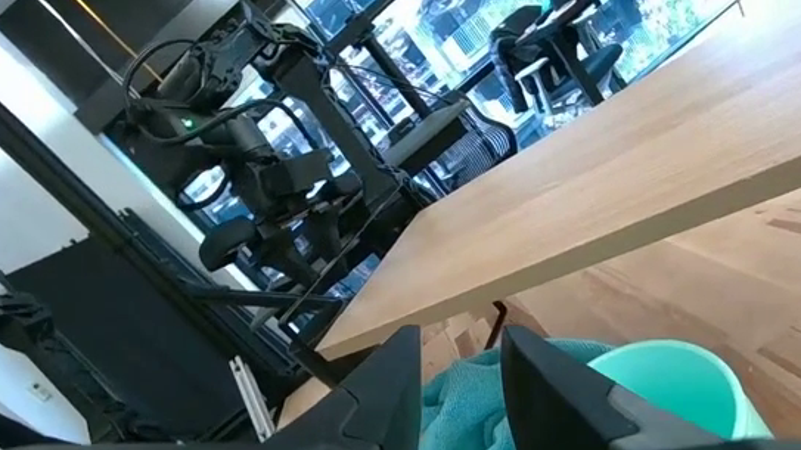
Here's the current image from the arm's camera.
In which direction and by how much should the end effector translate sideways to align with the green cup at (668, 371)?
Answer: Looks like 4.1 inches right.
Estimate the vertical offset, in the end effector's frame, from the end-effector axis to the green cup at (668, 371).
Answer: 2.7 inches down.
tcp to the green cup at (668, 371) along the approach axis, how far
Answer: The green cup at (668, 371): 3.6 inches.
